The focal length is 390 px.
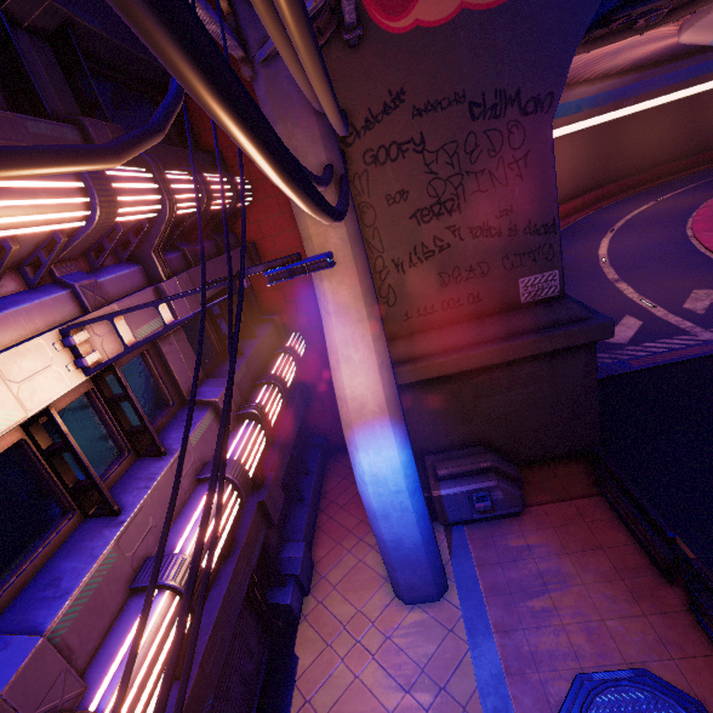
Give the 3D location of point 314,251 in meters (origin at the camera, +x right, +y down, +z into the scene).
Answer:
(-0.83, -2.07, 7.62)

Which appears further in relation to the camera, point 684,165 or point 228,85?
point 684,165

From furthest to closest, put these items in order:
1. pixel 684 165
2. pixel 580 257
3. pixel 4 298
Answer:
pixel 684 165, pixel 580 257, pixel 4 298

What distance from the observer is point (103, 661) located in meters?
3.79

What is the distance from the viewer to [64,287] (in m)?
4.91

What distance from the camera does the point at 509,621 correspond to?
7565mm

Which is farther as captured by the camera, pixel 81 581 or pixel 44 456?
pixel 44 456

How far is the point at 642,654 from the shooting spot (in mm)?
6612

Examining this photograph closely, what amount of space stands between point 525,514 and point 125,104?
42.1 ft

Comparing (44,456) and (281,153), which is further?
(44,456)

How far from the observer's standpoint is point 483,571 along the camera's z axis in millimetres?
8590

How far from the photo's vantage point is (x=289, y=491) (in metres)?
10.9

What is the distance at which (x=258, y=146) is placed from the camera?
1.75 meters

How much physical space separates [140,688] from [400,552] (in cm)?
505

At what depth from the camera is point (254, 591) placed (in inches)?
309

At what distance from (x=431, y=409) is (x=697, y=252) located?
72.9 feet

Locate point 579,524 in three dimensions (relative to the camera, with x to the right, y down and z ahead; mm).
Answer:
(5066, 3834, 9020)

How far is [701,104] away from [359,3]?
185 feet

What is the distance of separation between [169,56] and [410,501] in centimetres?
722

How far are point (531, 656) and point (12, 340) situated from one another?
30.1ft

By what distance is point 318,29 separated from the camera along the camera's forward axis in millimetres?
6761

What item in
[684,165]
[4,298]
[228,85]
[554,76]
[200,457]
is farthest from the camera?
[684,165]

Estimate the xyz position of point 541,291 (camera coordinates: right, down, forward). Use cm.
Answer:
(448, -158, 953)
